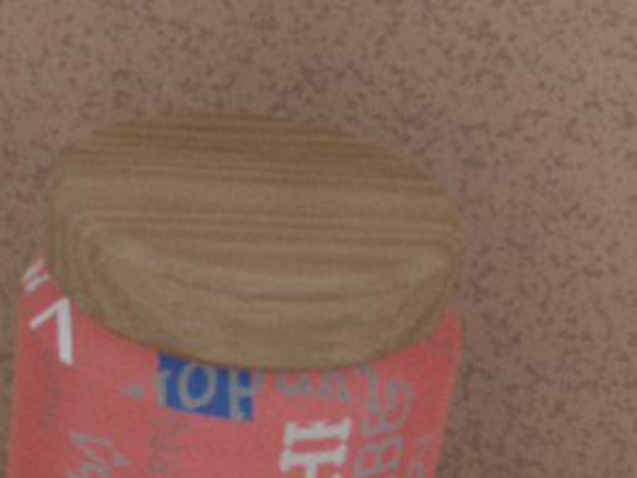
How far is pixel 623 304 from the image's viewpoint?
1.028ft

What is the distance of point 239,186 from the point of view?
252 mm

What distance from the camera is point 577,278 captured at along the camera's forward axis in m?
0.314

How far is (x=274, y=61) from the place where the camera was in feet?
1.021

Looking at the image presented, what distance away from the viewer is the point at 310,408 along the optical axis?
0.768ft
